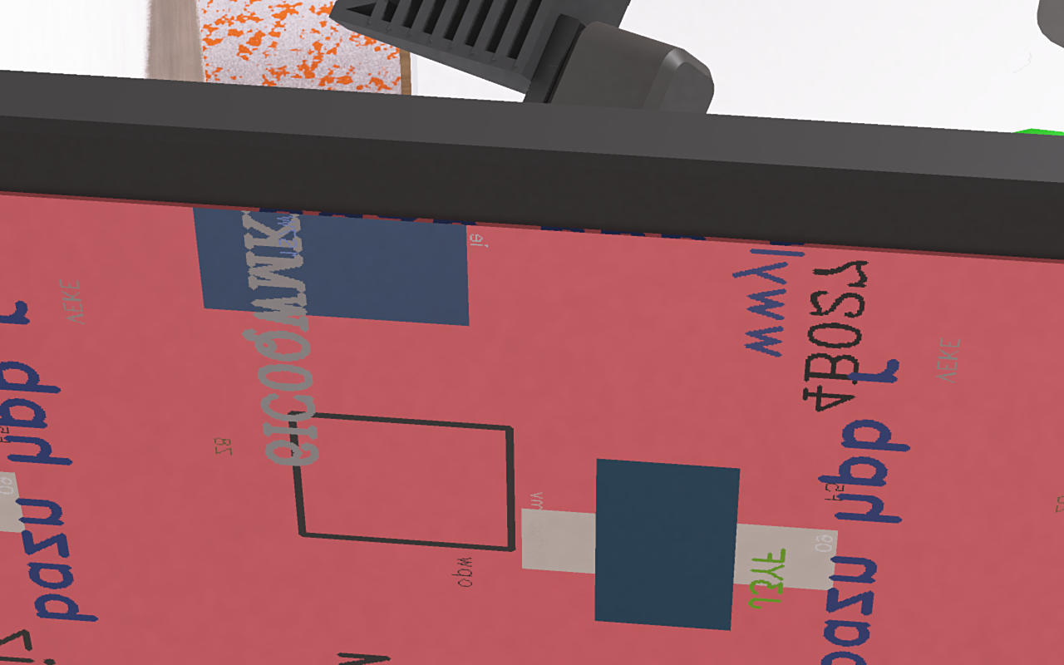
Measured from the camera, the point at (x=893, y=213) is 12.4 in away.
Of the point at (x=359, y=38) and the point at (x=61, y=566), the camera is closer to the point at (x=61, y=566).
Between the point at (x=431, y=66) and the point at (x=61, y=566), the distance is 26.1 in.
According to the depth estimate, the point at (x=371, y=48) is 91.3 in from the camera.
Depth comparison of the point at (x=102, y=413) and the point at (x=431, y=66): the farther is the point at (x=431, y=66).
